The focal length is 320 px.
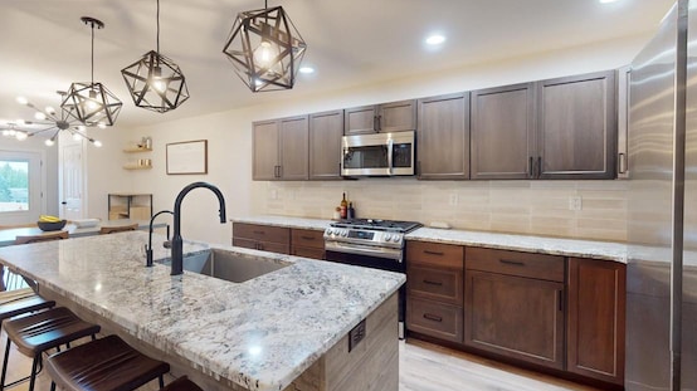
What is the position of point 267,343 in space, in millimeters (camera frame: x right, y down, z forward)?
(-218, 394, 861)

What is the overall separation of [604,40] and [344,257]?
2748 mm

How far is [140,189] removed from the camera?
608 cm

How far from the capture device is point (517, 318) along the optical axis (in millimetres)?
2363

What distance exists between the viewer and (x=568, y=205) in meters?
2.66

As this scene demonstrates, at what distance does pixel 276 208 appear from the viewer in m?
4.31

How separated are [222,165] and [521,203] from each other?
13.2 feet

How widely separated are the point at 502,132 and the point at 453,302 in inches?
56.2

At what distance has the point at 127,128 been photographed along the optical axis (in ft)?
20.2

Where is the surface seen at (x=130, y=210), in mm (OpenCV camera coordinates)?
(-4113, 276, 5926)

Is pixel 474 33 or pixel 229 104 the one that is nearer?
pixel 474 33

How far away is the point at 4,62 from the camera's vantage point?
9.21 feet

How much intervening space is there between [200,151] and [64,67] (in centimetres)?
219

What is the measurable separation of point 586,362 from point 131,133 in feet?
24.4

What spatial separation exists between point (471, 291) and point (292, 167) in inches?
90.4

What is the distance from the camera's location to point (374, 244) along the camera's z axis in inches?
111

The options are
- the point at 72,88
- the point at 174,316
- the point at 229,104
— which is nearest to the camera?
the point at 174,316

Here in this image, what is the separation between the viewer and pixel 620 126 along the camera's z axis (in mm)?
2244

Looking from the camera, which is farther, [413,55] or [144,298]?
[413,55]

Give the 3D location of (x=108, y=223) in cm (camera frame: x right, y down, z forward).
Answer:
(-307, 35, 403)

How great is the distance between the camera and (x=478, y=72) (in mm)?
2979

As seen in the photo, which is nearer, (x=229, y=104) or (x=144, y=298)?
(x=144, y=298)

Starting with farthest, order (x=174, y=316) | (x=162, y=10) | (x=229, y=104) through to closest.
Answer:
(x=229, y=104)
(x=162, y=10)
(x=174, y=316)
